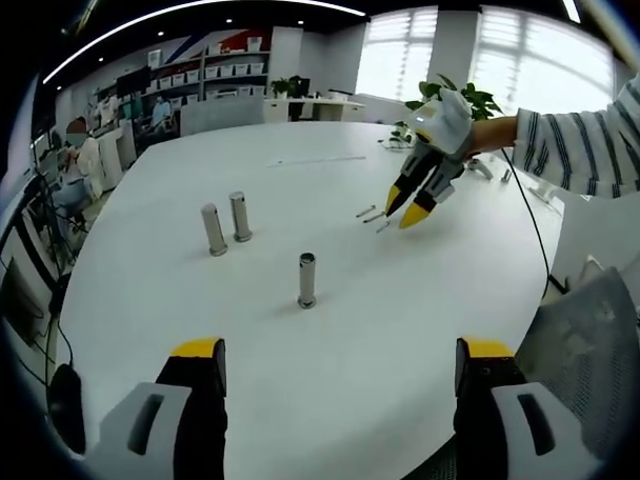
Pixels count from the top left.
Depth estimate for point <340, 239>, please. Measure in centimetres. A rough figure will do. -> roughly 31 centimetres
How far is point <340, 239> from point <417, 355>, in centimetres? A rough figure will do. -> roughly 18 centimetres
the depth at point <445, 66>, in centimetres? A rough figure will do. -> roughly 180 centimetres
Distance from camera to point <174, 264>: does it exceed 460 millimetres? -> no
